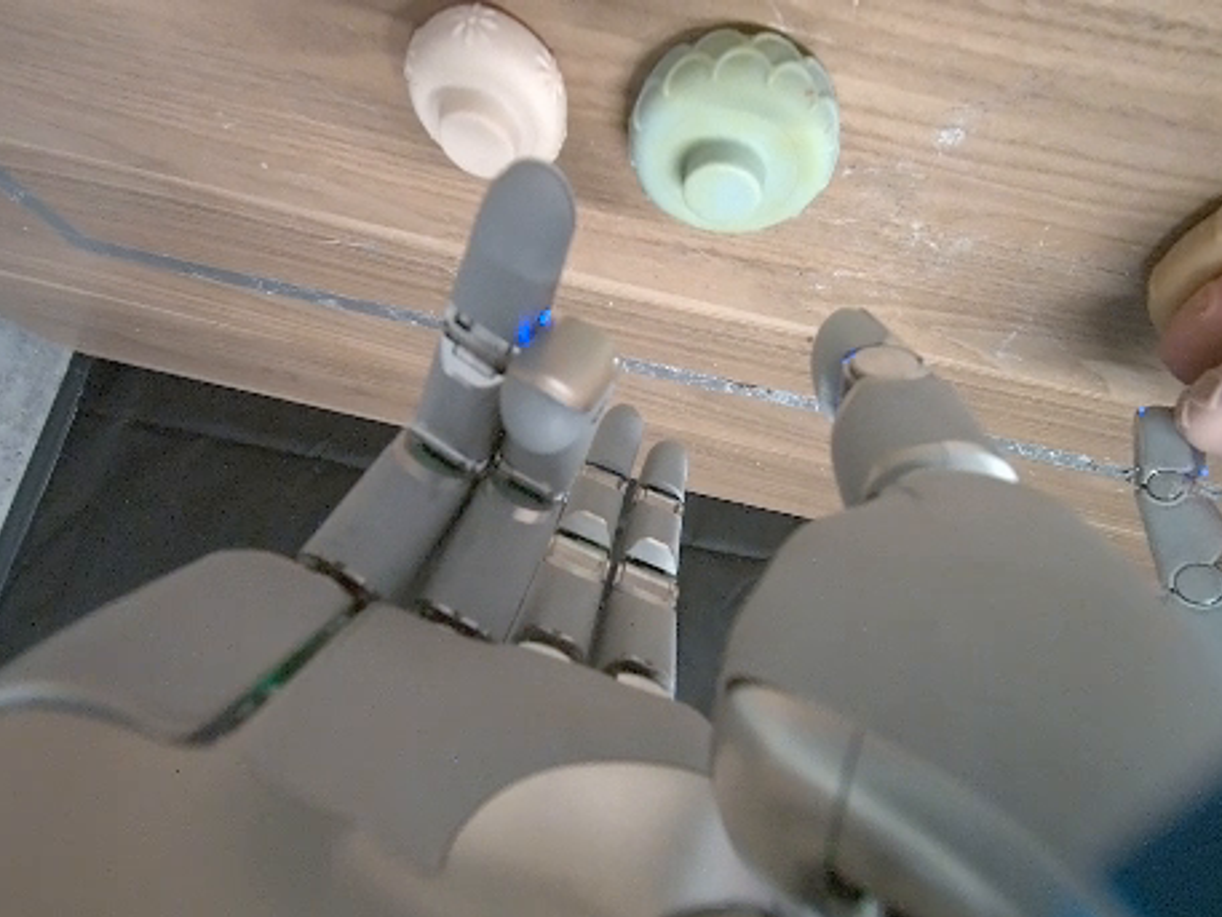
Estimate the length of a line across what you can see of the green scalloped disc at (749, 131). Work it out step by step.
Actual span ≈ 5.9 cm
Edge pixels: (629, 131), (838, 131)
Span in the image = 838 − 629 = 209 px
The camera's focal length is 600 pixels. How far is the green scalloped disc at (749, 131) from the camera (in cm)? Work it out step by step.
Depth = focal length × actual span ÷ span in the image = 600 × 5.9 ÷ 209 = 16.9 cm
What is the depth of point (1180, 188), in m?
0.178
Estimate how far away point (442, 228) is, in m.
0.272
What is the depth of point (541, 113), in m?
0.180
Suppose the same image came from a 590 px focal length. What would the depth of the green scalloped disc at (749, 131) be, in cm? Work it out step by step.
Depth = focal length × actual span ÷ span in the image = 590 × 5.9 ÷ 209 = 16.7 cm
